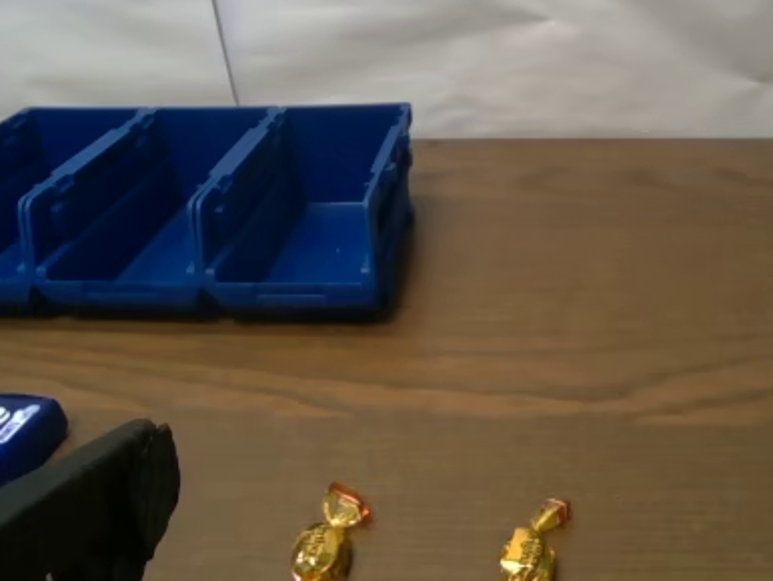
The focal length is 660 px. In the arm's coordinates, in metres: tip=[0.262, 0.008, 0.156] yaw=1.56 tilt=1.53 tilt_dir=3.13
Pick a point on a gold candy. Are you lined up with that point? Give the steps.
Gold candy: at (323, 549)
Going straight down, the gripper lands: below the image
Gap right in the image ≈ -0.071 m
Gap up in the image ≈ 0.081 m
Image right, in the arm's axes = (cos(yaw), sin(yaw)) = (cos(1.56), sin(1.56)) = (0.011, 1.000)
Image up, in the arm's axes = (-sin(yaw), cos(yaw)) = (-1.000, 0.011)
Move = gap right · image right + gap up · image up = -0.071 · (0.011, 1.000) + 0.081 · (-1.000, 0.011) = (-0.082, -0.070) m
Goal = tip + move = (0.262, 0.008) + (-0.082, -0.070) = (0.180, -0.062) m
Distance to move = √((-0.082)² + (-0.070)²) = 0.108 m
Lined up (within 0.02 m)? 0.108 ≥ 0.02, so no
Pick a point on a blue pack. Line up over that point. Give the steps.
Blue pack: at (7, 433)
Going straight down, the gripper lands: below the image
Gap right in the image ≈ -0.221 m
Gap up in the image ≈ 0.127 m
Image right, in the arm's axes = (cos(yaw), sin(yaw)) = (cos(1.56), sin(1.56)) = (0.011, 1.000)
Image up, in the arm's axes = (-sin(yaw), cos(yaw)) = (-1.000, 0.011)
Move = gap right · image right + gap up · image up = -0.221 · (0.011, 1.000) + 0.127 · (-1.000, 0.011) = (-0.129, -0.220) m
Goal = tip + move = (0.262, 0.008) + (-0.129, -0.220) = (0.133, -0.212) m
Distance to move = √((-0.129)² + (-0.220)²) = 0.255 m
Lined up before the move (within 0.02 m)? 0.255 ≥ 0.02, so no
